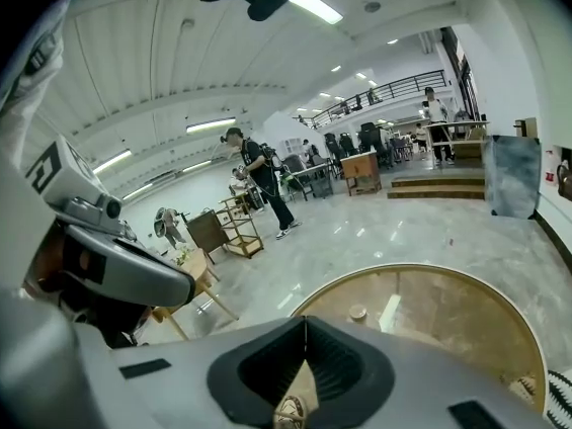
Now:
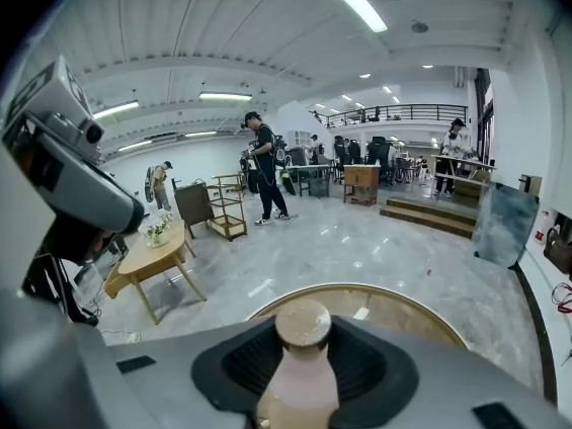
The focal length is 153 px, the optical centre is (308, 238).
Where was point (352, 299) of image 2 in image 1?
[382, 284]
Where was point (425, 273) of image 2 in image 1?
[448, 244]
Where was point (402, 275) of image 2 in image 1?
[425, 252]
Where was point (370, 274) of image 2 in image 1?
[393, 257]
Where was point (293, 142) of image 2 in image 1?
[285, 151]
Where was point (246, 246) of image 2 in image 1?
[266, 259]
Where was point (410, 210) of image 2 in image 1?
[417, 187]
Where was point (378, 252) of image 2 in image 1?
[396, 237]
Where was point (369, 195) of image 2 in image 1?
[372, 183]
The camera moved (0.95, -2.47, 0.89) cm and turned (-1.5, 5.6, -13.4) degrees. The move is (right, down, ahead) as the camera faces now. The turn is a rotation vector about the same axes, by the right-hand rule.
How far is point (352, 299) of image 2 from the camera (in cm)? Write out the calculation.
Match in image 1: (382, 284)
Lens distortion: small
With the camera's turn undone = (382, 284) rotated by (1.5, -5.6, 13.4) degrees = (352, 292)
Disparity in y = 292 - 299 = -7 px, too small to triangulate
Depth ≈ 44.5 cm
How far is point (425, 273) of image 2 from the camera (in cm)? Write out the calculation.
Match in image 1: (448, 244)
Lens distortion: too large to triangulate
Depth ≈ 106.3 cm
